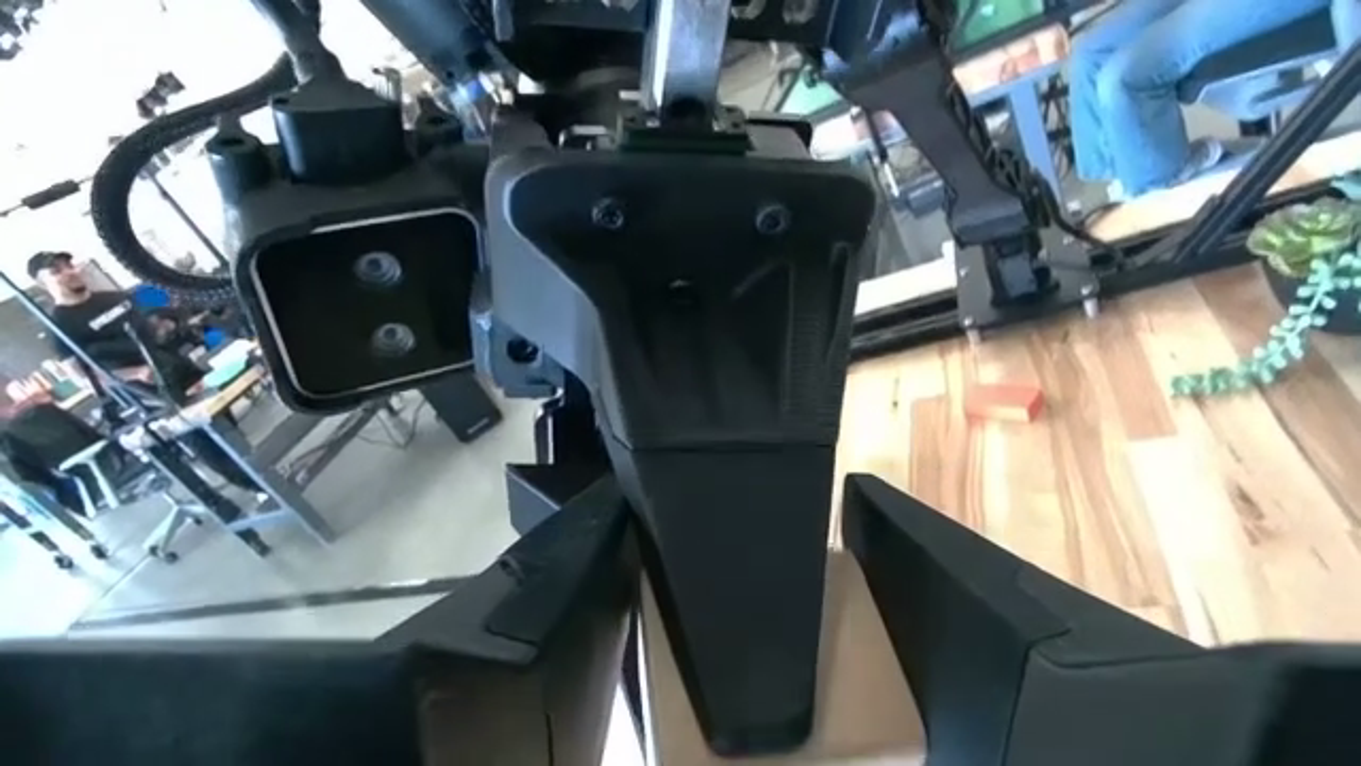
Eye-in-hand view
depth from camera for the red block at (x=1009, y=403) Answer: 24.1 in.
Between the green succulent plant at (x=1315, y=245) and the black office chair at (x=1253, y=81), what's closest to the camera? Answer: The green succulent plant.
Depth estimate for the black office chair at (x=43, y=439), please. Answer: 158.6 in.
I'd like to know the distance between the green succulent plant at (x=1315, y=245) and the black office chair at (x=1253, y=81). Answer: 62.9 in.
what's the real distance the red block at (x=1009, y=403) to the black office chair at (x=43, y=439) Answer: 209.8 in.
